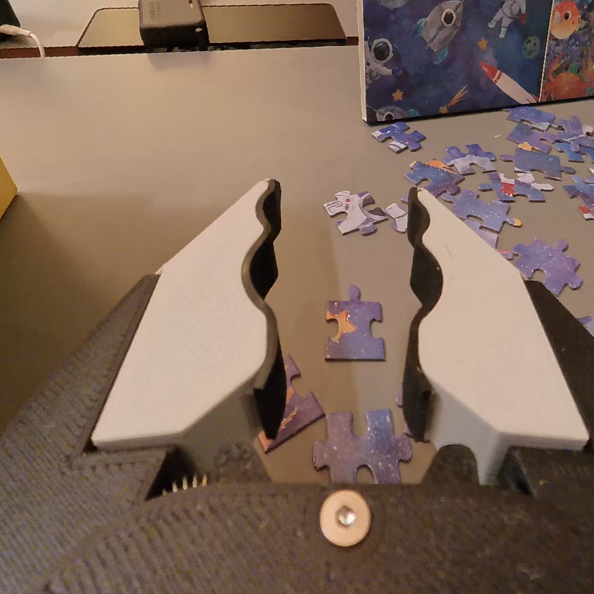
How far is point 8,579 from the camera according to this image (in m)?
0.059

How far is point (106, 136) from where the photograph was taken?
306 millimetres

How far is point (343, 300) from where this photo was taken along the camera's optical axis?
8.48 inches

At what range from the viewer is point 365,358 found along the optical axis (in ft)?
0.642

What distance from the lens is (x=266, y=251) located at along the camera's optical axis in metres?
0.102

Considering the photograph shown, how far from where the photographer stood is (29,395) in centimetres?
20.1

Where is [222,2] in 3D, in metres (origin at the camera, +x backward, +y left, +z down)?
(-0.452, 0.084, -0.338)

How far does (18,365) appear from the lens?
20.9 centimetres

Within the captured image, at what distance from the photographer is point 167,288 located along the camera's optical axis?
0.095m

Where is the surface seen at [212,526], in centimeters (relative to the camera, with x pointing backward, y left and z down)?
(-5.6, 0.9, 2.6)

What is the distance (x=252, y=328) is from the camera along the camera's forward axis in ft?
0.276

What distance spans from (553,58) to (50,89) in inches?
15.89

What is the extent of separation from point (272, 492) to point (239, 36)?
1.471 ft

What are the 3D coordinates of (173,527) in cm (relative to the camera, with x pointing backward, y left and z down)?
(-5.7, 1.4, 2.6)
